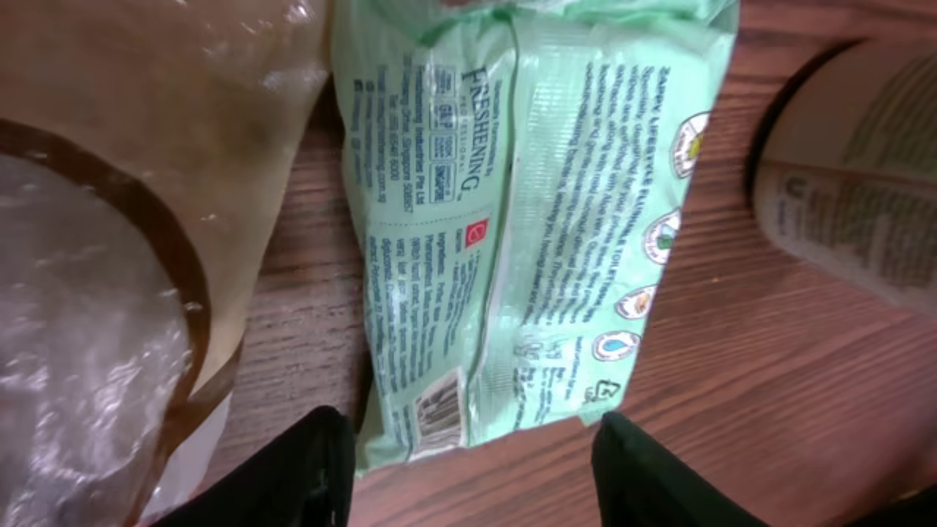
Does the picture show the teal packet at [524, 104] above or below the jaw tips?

Above

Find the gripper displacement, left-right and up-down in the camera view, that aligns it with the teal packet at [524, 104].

Right 1.0 cm and up 6.2 cm

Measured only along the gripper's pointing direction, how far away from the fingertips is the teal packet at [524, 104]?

0.9 cm

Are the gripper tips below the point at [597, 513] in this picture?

No

